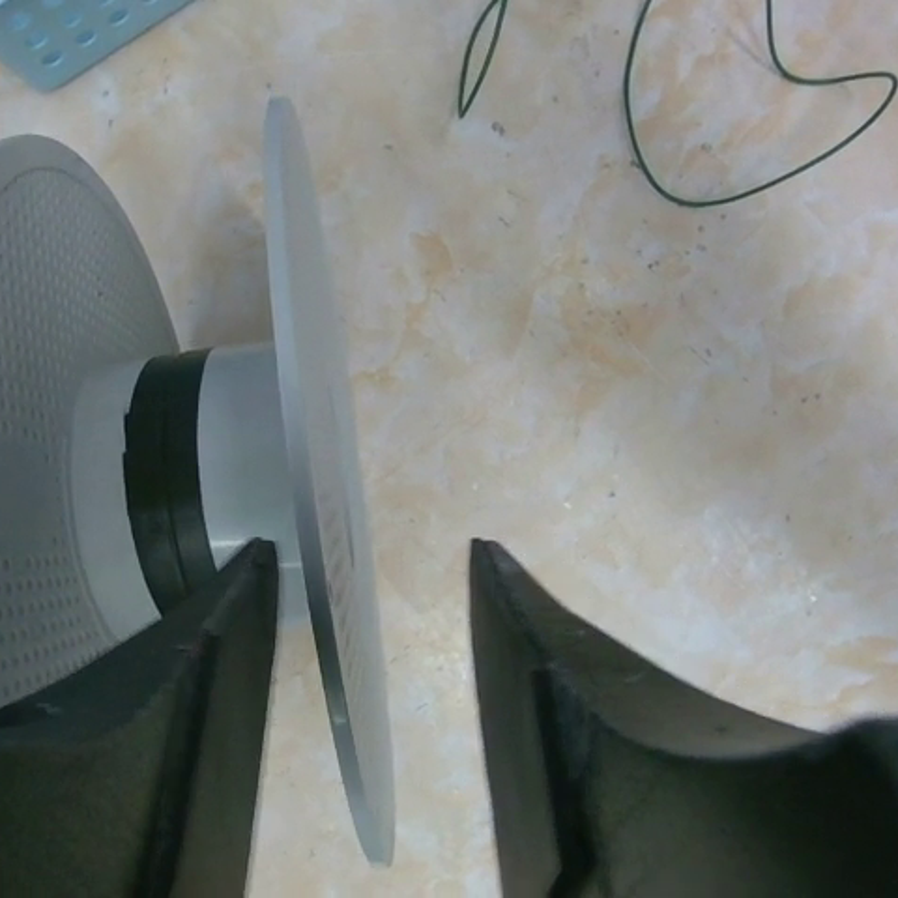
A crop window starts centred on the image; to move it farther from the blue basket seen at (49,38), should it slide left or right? Right.
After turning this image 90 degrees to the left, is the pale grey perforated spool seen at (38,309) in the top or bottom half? Bottom.
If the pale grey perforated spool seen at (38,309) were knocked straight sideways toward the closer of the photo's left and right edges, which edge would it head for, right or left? Left.
